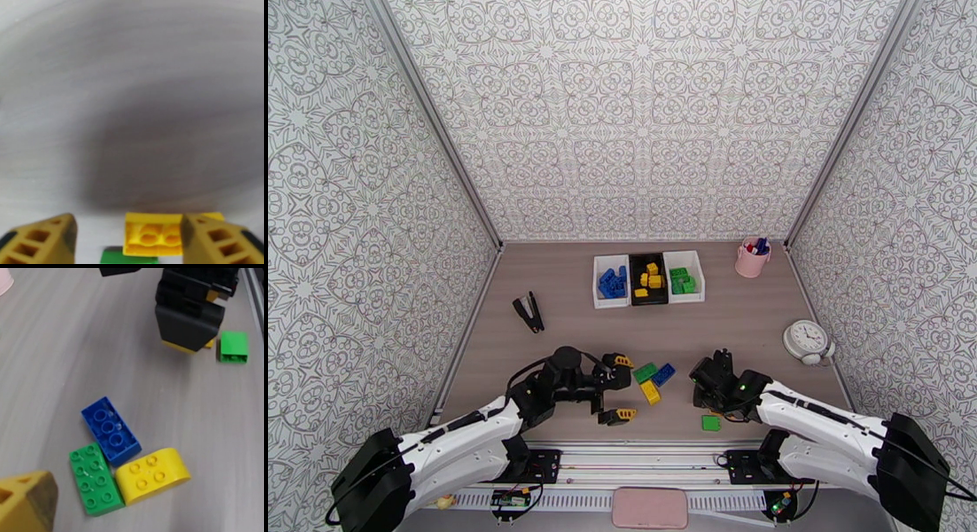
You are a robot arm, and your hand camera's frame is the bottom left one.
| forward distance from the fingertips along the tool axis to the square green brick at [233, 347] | 20.8 centimetres |
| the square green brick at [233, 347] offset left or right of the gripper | right by 7.8 centimetres |
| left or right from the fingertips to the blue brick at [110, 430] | left |
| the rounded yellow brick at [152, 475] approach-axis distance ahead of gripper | 7.8 centimetres |
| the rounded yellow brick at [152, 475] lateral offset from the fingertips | left by 1.2 centimetres |
